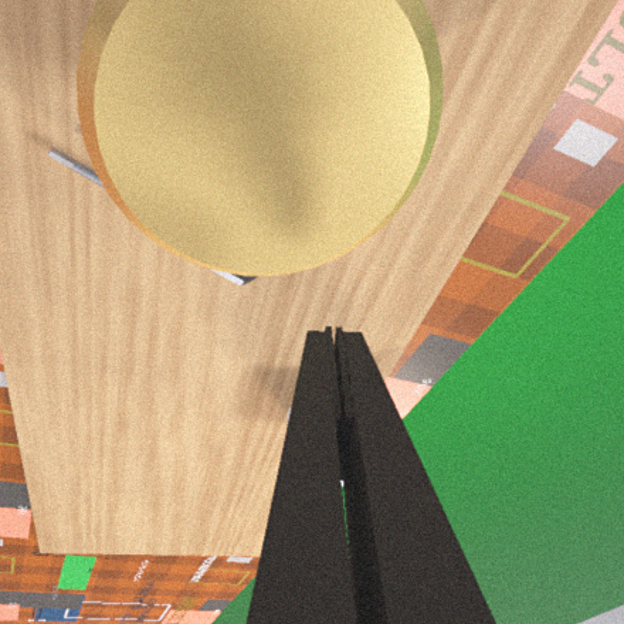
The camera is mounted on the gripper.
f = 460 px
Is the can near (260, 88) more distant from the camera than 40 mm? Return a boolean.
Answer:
True
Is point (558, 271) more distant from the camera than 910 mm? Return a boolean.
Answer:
True
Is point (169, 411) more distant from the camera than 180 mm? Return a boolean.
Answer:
True
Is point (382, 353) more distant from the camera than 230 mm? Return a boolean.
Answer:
True
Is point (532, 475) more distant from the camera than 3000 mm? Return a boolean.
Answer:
False
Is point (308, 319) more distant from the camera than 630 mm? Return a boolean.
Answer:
False
